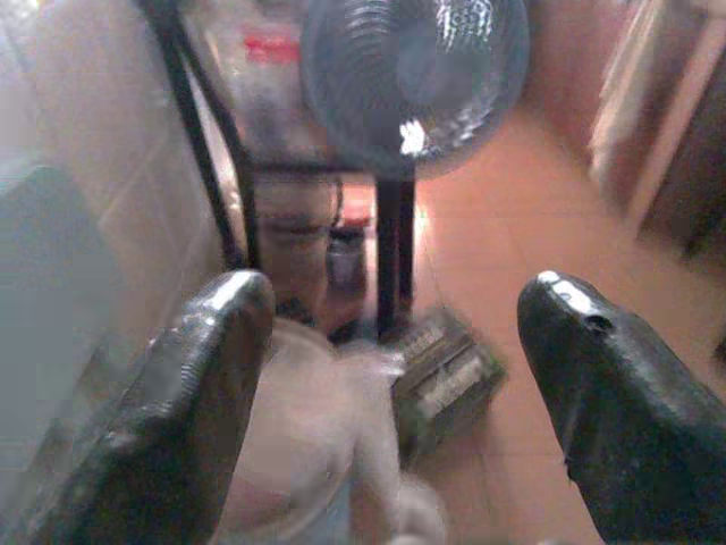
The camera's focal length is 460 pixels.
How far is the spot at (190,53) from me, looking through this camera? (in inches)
30.2 inches.

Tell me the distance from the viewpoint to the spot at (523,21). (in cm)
48.5 centimetres.

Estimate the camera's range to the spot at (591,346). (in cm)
7.3 centimetres.

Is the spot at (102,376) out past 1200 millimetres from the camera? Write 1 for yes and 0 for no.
0

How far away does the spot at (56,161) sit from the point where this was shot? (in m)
0.504 metres.

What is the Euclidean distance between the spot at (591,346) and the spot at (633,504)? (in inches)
0.9 inches.

